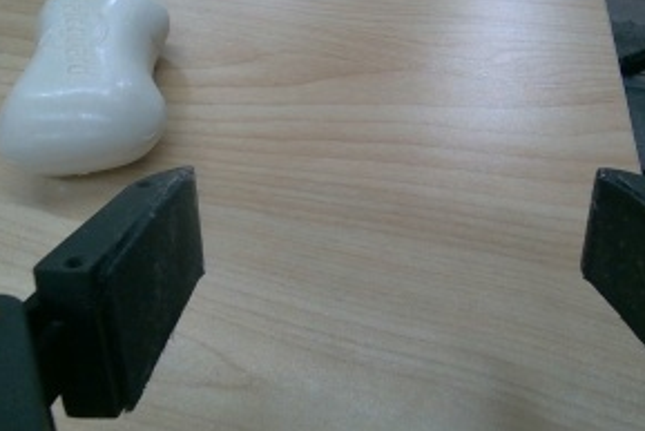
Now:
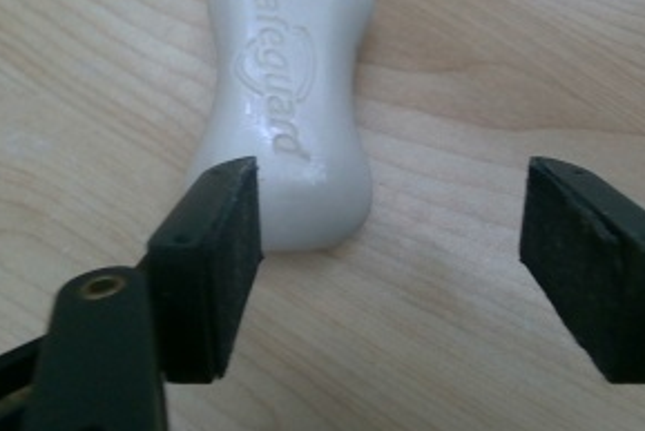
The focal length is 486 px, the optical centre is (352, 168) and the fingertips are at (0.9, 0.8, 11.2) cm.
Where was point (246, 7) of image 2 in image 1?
[57, 12]
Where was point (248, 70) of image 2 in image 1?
[53, 39]
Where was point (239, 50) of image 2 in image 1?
[48, 32]
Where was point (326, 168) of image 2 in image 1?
[114, 81]
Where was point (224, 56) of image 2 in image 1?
[37, 43]
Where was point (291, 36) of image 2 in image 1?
[89, 20]
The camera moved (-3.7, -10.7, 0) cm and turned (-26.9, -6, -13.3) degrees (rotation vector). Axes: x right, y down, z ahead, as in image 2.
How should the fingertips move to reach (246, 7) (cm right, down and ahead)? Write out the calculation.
Match in image 1: (57, 12)
Lens distortion: small
Corrected for the turn = (57, 12) rotated by (26.9, 6, 13.3) degrees = (117, -378)
Parallax in y = -378 - 7 = -385 px
Pixels from centre = -378 - 168 = -546 px
Depth = (focal length * move down - pixels from centre * move ahead) / parallax = (486 * (-10.7) - (-546) * 0) / (-385) = (-5200.2 - 0) / (-385) = -5200.2 / (-385) = 13.5 cm
Right of the camera = (x - centre x) * depth / focal length = (246 - 352) * 13.5 / 486 = -2.9 cm
Down from the camera = (y - centre y) * depth / focal length = (7 - 168) * 13.5 / 486 = -4.5 cm
Offset = (right, down, depth) - fingertips = (-2.9, -4.5, 13.5) - (0.9, 0.8, 11.2) = (-3.8, -5.3, 2.3) cm
Is that point where the fingertips would close? no
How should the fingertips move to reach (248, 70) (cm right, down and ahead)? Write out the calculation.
Match in image 1: (53, 39)
Lens distortion: small
Corrected for the turn = (53, 39) rotated by (26.9, 6, 13.3) degrees = (113, -332)
Parallax in y = -332 - 70 = -402 px
Pixels from centre = -332 - 168 = -500 px
Depth = (focal length * move down - pixels from centre * move ahead) / parallax = (486 * (-10.7) - (-500) * 0) / (-402) = (-5200.2 - 0) / (-402) = -5200.2 / (-402) = 12.9 cm
Right of the camera = (x - centre x) * depth / focal length = (248 - 352) * 12.9 / 486 = -2.8 cm
Down from the camera = (y - centre y) * depth / focal length = (70 - 168) * 12.9 / 486 = -2.6 cm
Offset = (right, down, depth) - fingertips = (-2.8, -2.6, 12.9) - (0.9, 0.8, 11.2) = (-3.7, -3.4, 1.7) cm
Is that point where the fingertips would close? no
